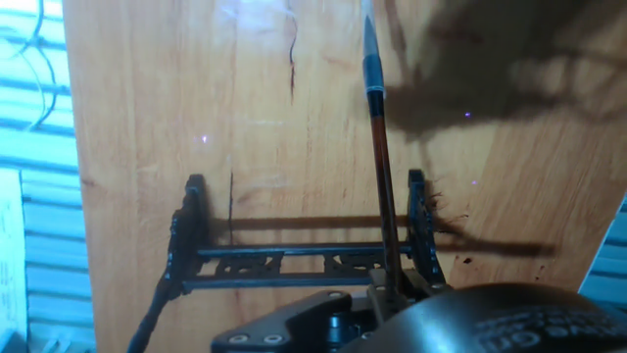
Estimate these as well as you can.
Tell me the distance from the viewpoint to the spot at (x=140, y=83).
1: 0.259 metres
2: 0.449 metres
2
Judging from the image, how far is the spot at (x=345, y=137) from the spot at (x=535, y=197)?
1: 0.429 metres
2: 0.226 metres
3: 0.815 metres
2
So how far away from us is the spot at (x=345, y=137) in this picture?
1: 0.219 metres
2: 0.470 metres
2
